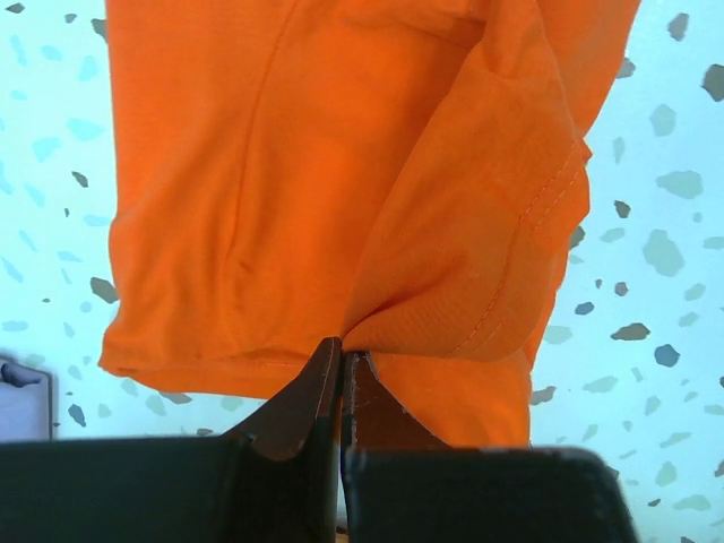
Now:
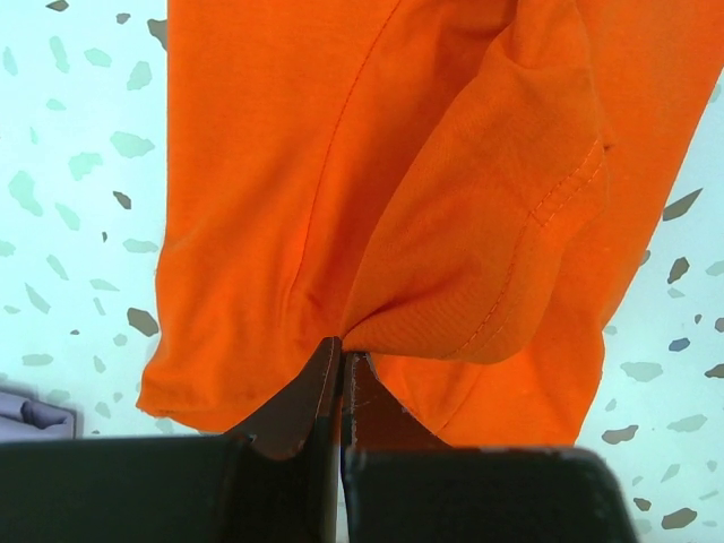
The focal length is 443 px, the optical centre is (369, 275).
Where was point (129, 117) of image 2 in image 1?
[81, 105]
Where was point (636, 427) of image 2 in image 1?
[553, 388]
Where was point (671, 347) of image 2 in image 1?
[577, 311]
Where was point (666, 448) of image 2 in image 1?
[584, 409]
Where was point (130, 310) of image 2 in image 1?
[93, 279]
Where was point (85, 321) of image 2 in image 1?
[54, 290]
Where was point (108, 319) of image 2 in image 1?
[74, 288]
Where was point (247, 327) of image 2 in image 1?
[190, 292]
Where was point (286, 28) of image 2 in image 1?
[207, 24]
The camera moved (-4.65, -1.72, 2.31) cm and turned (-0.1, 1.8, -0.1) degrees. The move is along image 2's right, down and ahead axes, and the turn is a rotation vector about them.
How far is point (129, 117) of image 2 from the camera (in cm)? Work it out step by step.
Same point in image 1: (81, 105)
Lens distortion: small
Without the rotation = (81, 105) rotated by (0.1, -1.8, 0.1) degrees = (61, 100)
Shift in x = 61 − 129 = -68 px
Pixels from centre = 61 − 369 = -308 px
Depth = (focal length × move right − pixels from centre × move ahead) ÷ shift = (443 × (-4.65) − (-308) × 2.31) ÷ (-68) = (-2059.95 − (-711.48)) ÷ (-68) = -1348.47 ÷ (-68) = 19.8 cm
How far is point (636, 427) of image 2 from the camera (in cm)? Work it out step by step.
Same point in image 1: (553, 388)
Lens distortion: small
Without the rotation = (553, 388) rotated by (0.1, -1.8, 0.1) degrees = (537, 386)
Shift in x = 537 − 636 = -99 px
Pixels from centre = 537 − 369 = 168 px
Depth = (focal length × move right − pixels from centre × move ahead) ÷ shift = (443 × (-4.65) − 168 × 2.31) ÷ (-99) = (-2059.95 − 388.08) ÷ (-99) = -2448.03 ÷ (-99) = 24.7 cm
